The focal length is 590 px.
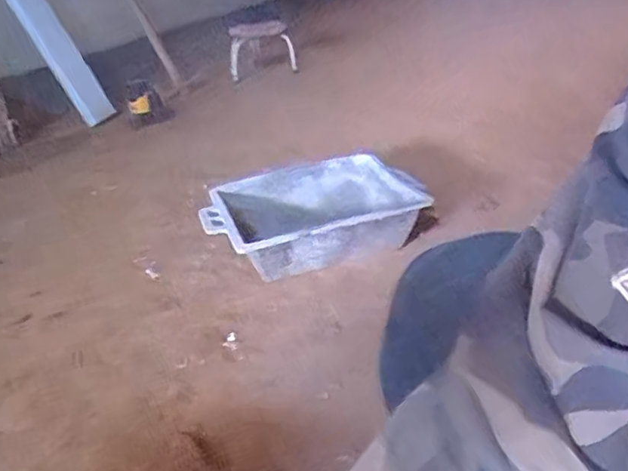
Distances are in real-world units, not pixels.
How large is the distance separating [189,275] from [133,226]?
0.465 meters

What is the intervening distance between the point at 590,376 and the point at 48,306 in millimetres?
1339

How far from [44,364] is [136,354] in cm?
18.5

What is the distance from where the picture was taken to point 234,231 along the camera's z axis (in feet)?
4.336

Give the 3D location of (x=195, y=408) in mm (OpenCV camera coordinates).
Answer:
(-194, 282, 951)

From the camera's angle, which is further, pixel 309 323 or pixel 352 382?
pixel 309 323

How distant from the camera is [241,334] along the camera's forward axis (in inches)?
45.37

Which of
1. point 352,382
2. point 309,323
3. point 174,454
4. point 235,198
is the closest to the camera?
point 174,454

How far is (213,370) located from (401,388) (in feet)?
2.430

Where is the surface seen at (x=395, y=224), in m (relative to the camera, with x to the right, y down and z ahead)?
(0.185, -0.025, 1.358)

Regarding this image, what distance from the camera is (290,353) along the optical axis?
107.7 centimetres

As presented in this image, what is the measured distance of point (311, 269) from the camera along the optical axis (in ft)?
4.430

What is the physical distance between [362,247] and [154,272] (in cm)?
51.5

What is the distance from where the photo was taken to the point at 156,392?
1003mm

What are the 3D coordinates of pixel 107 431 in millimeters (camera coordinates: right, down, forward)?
(-328, 311, 921)

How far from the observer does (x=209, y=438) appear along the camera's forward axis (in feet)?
2.918

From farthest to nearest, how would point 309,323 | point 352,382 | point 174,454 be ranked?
point 309,323 > point 352,382 > point 174,454

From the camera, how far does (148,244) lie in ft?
5.535

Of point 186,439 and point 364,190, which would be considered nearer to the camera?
point 186,439

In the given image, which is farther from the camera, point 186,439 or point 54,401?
point 54,401

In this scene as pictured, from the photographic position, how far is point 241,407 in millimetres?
947

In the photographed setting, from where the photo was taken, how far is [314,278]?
1333mm

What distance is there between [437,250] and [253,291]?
921mm
